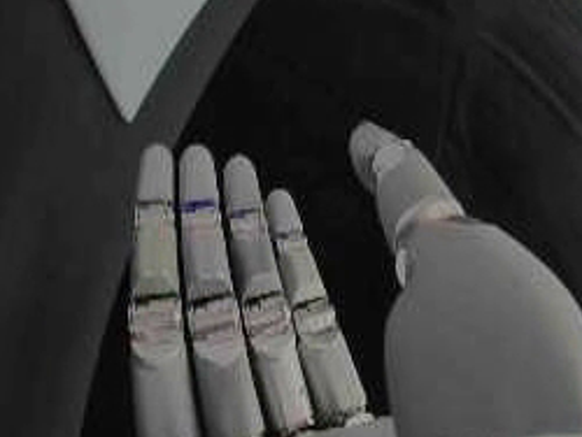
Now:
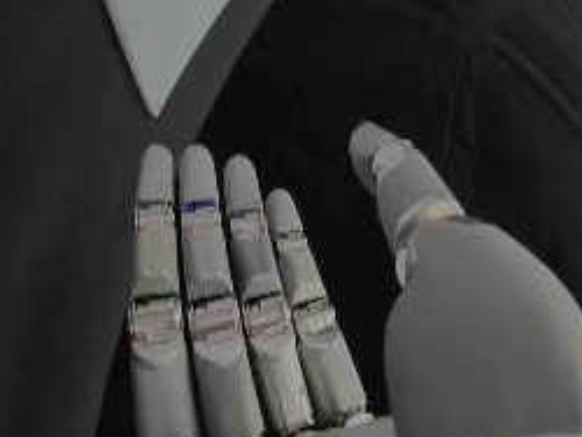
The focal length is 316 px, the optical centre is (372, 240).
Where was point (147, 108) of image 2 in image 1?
[120, 111]
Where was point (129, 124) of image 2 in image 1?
[100, 127]
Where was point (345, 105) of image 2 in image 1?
[343, 105]
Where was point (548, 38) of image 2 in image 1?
[542, 38]
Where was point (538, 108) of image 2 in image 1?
[533, 108]
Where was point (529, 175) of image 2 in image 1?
[524, 176]
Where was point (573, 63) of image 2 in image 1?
[568, 64]
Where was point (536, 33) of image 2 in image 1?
[531, 33]
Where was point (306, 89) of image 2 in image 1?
[296, 91]
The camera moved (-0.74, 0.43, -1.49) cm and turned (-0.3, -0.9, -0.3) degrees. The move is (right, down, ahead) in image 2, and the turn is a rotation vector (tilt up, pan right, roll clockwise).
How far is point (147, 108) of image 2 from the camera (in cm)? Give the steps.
Match in image 1: (120, 111)
Lens distortion: too large to triangulate
Depth ≈ 18.4 cm
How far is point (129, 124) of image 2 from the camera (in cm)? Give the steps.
Match in image 1: (100, 127)
Lens distortion: too large to triangulate
Depth ≈ 17.1 cm
